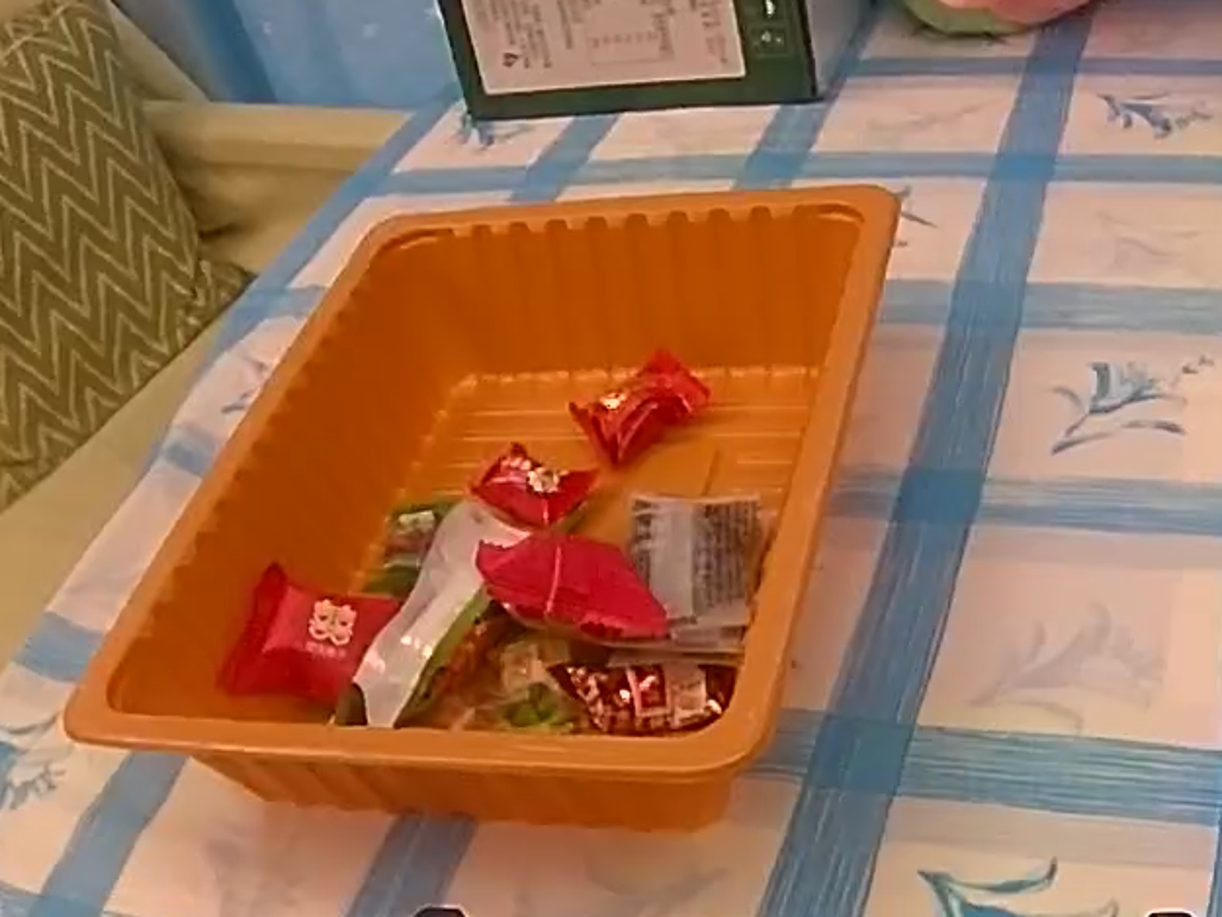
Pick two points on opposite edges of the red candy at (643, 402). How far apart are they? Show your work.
True span ≈ 4.6 cm
Edges: (592, 439), (689, 370)
Span in pixels = √((689 - 592)² + (439 - 370)²) = 119 px
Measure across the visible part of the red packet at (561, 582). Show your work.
True span ≈ 5.5 cm
Edges: (479, 564), (662, 604)
Span in pixels = √((662 - 479)² + (604 - 564)²) = 187 px
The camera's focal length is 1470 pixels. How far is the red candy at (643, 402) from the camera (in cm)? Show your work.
Distance from the camera = focal length × true span / span in pixels = 1470 × 4.6 / 119 = 56.8 cm
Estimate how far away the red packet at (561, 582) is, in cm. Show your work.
Distance from the camera = focal length × true span / span in pixels = 1470 × 5.5 / 187 = 43.2 cm
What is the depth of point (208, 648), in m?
0.442
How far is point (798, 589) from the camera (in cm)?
38.2
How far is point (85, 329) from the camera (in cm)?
125.2
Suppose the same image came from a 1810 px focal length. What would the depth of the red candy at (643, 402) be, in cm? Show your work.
Distance from the camera = focal length × true span / span in pixels = 1810 × 4.6 / 119 = 70.0 cm
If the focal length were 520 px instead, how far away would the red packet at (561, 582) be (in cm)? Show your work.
Distance from the camera = focal length × true span / span in pixels = 520 × 5.5 / 187 = 15.3 cm
